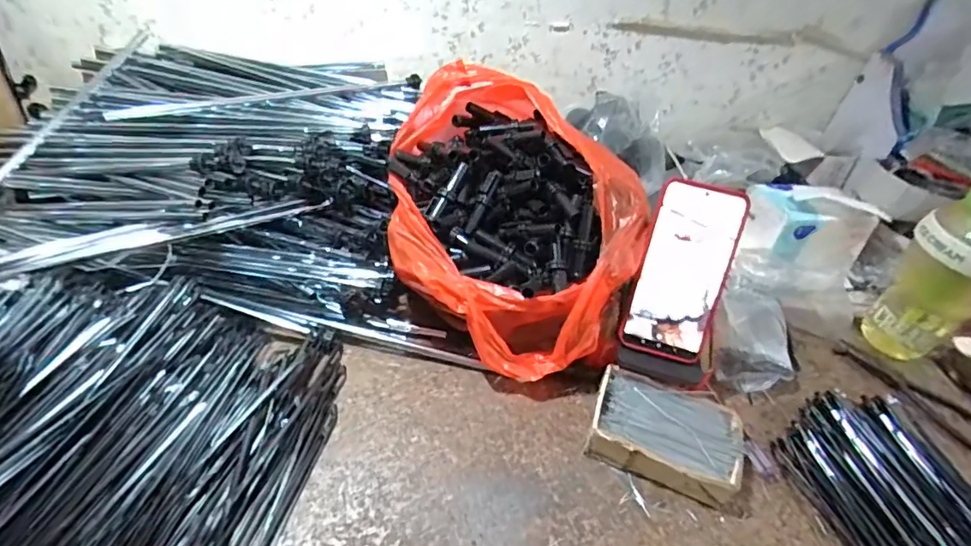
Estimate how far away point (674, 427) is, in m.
0.45
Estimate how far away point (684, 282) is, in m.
0.47
